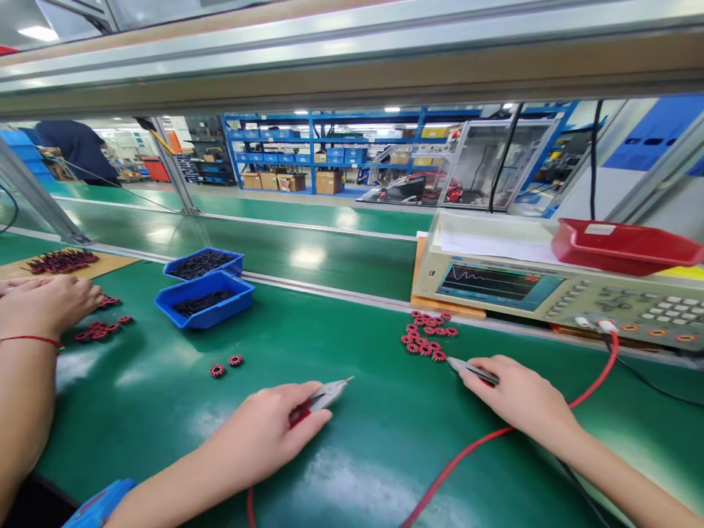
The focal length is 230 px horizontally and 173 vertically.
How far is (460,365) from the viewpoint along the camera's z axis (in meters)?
0.332

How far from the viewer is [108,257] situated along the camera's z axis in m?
0.580

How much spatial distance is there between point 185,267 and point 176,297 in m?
0.127

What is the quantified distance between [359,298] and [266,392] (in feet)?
0.981

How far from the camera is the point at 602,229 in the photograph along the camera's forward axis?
0.410 m

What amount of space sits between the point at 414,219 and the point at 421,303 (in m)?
0.992

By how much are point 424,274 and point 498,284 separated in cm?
11.6

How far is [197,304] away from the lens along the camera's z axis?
41.1 centimetres

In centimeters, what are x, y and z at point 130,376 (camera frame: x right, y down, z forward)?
(-30.5, 20.6, 28.7)

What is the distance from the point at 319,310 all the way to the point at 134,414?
0.968 ft

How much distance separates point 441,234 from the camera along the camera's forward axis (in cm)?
46.9

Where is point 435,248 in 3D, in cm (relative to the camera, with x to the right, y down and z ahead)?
(13.8, -3.4, 40.1)

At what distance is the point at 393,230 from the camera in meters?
1.585

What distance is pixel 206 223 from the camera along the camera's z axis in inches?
42.53

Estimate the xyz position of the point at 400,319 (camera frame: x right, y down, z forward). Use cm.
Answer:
(8.7, 13.4, 42.7)

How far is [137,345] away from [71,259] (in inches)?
18.93

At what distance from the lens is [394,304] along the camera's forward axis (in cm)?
46.3

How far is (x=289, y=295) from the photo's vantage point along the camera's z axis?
18.44 inches
